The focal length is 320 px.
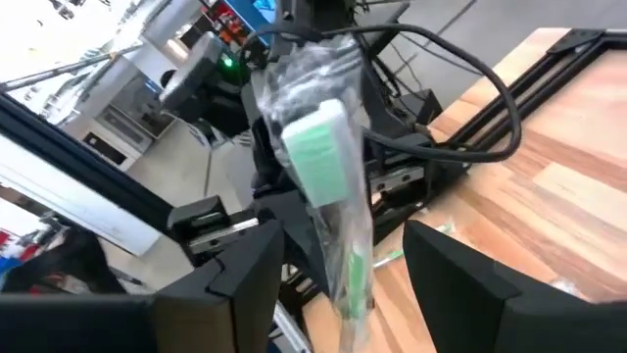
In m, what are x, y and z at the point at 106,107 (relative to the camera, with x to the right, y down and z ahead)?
(-3.027, -1.031, 4.603)

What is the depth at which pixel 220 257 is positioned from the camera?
0.074 m

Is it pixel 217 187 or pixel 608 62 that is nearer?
pixel 608 62

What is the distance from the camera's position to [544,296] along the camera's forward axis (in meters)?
0.059

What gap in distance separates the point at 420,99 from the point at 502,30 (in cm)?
97.5

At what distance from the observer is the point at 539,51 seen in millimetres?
642

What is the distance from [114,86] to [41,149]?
4.956 meters

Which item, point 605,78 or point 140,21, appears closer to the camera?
point 605,78

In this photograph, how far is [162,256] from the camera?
3614 mm

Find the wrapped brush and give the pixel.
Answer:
(323, 167)

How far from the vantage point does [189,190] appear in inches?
155.21

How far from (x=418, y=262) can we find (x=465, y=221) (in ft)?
1.576

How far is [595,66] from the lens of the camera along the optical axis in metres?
0.542

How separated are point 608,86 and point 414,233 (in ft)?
2.038

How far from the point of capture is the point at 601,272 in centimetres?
36.3

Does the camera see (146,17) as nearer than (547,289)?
No

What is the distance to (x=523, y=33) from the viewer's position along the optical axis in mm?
2123

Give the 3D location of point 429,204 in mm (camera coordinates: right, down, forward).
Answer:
(215, 49, 588)
